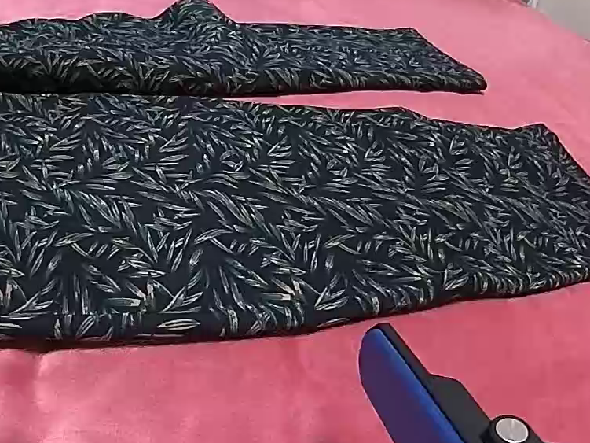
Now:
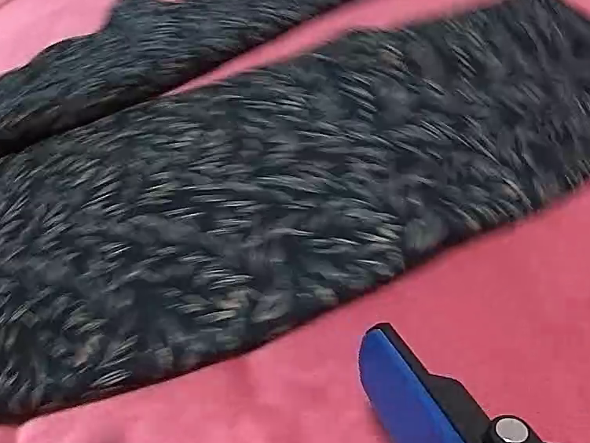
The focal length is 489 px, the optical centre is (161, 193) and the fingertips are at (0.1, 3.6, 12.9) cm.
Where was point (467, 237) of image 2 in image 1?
[473, 295]
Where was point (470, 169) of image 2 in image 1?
[482, 247]
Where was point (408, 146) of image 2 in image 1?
[438, 213]
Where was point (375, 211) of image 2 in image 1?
[411, 252]
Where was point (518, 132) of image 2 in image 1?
[519, 234]
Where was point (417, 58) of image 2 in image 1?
[451, 151]
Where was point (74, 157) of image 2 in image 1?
[132, 119]
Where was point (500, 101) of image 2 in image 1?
[509, 207]
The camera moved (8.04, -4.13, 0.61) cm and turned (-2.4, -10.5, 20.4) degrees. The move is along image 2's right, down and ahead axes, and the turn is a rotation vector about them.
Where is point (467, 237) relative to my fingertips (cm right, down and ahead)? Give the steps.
In image 1: (473, 295)
Lens distortion: too large to triangulate
Depth ~ 17.7 cm
Right of the camera ~ 12.9 cm
Down from the camera ~ 1.8 cm
From the fingertips = (right, down, depth) - fingertips = (12.9, 1.8, 17.7) - (0.1, 3.6, 12.9) = (12.8, -1.8, 4.8) cm
Between the fingers? no
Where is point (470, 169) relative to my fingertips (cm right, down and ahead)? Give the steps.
In image 1: (482, 247)
Lens distortion: too large to triangulate
Depth ~ 19.4 cm
Right of the camera ~ 14.4 cm
Down from the camera ~ -1.1 cm
From the fingertips = (right, down, depth) - fingertips = (14.4, -1.1, 19.4) - (0.1, 3.6, 12.9) = (14.3, -4.7, 6.5) cm
Between the fingers? no
